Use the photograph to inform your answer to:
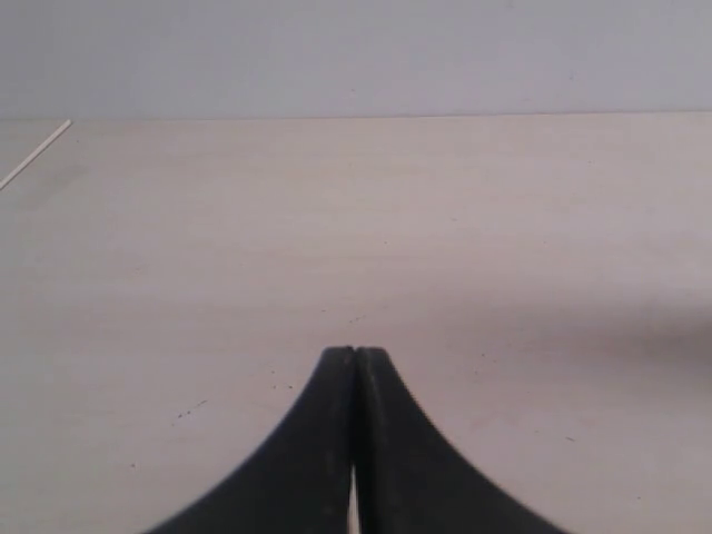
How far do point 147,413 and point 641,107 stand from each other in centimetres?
61.9

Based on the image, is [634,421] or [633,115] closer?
[634,421]

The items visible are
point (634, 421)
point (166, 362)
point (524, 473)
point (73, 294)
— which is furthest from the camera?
point (73, 294)

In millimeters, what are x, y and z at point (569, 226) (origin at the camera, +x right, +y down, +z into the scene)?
(182, -13, 465)

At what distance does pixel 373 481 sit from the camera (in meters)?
0.076

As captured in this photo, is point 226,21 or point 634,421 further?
point 226,21

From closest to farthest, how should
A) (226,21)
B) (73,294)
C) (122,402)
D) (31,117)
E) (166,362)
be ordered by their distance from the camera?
(122,402) < (166,362) < (73,294) < (226,21) < (31,117)

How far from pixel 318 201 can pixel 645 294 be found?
278 millimetres

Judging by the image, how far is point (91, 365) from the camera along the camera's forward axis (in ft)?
1.168

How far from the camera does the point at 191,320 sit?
38.5cm

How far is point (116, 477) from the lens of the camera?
292 millimetres

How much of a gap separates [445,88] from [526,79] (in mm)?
92

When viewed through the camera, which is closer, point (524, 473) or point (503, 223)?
point (524, 473)

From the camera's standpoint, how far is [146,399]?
0.332 meters

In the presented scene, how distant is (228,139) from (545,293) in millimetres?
397

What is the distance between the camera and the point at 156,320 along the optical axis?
38.7cm

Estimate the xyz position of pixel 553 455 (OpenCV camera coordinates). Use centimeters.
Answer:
(10.6, 11.3, 29.2)

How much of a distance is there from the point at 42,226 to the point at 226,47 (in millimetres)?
278

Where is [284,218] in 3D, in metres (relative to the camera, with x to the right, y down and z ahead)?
(-0.062, -0.021, 0.488)

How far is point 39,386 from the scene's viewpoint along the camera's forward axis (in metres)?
0.343

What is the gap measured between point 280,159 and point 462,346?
31.3 centimetres

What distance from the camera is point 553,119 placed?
644mm

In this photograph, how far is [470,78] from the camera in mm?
634
